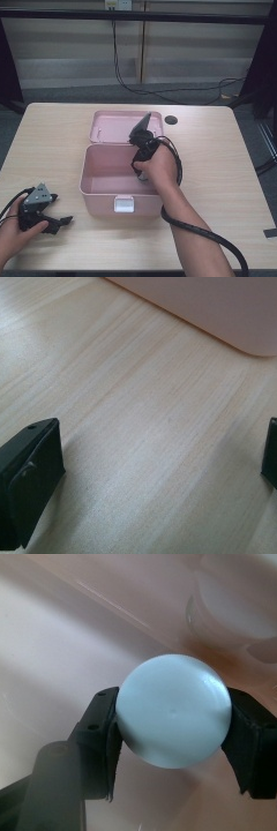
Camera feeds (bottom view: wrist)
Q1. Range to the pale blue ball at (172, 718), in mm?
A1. 85 millimetres

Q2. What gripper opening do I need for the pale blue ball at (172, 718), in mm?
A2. 39 millimetres

